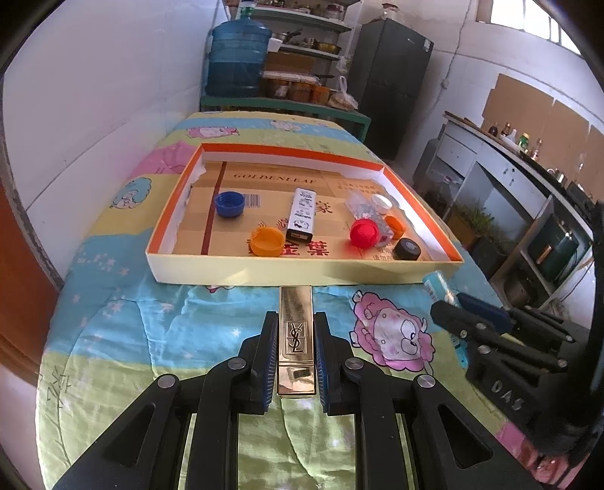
the black cap at (407, 249) z-depth - 23 centimeters
3D distance between the white lighter at (301, 215) and the orange cap at (267, 241) - 5 centimeters
depth gap the white lighter at (301, 215) vs the gold lipstick at (295, 332) - 12 centimeters
measured distance the black cap at (407, 249) to the blue cap at (229, 204) - 19 centimeters
dist the quilt at (113, 320) to the red cap at (363, 233) - 24 centimeters
the gold lipstick at (295, 332) to pixel (304, 225) dist - 13 centimeters
pixel (304, 225) distance to camera - 22 centimeters
